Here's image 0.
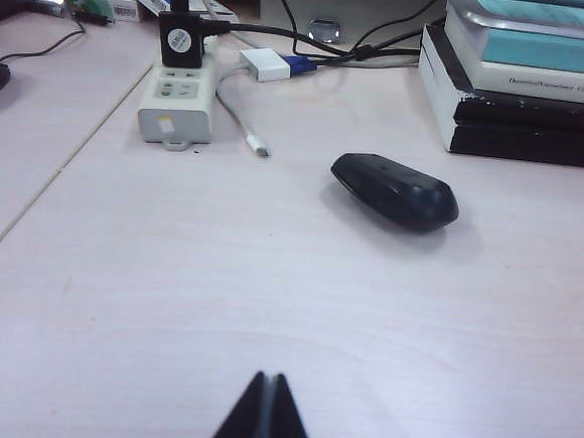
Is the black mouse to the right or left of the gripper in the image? right
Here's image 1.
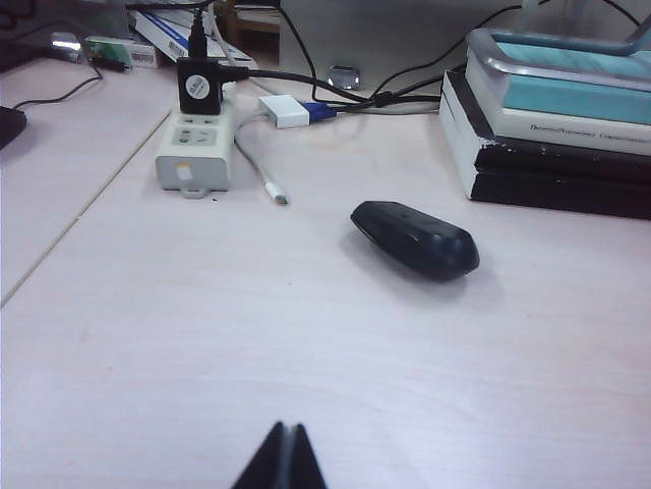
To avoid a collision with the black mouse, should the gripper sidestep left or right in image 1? left
